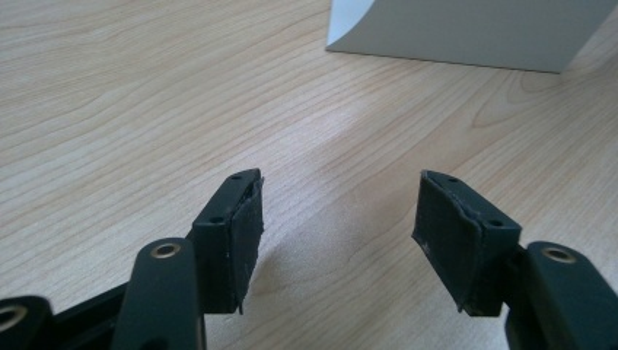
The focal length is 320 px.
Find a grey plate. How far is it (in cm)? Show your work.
Pixel: (468, 29)
Edge pixels: (327, 37), (591, 37)
Apparent size = 591 - 327 = 264 px
Real size ≈ 13.9 cm
Depth = focal length × real size / apparent size = 320 × 13.9 / 264 = 16.8 cm
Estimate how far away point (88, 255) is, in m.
0.113
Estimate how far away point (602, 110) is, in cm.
16.5
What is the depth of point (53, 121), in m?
0.149
